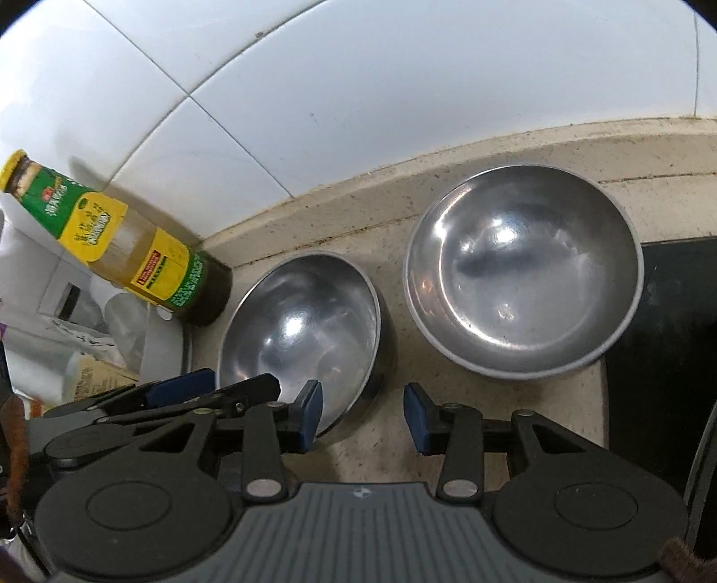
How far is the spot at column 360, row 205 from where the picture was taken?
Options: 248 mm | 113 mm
248 mm
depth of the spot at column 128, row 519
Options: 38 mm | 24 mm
38 mm
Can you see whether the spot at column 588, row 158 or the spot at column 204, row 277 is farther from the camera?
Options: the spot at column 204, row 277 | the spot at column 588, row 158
the spot at column 204, row 277
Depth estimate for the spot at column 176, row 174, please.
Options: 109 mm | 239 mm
239 mm
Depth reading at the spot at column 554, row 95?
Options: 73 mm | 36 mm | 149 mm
149 mm
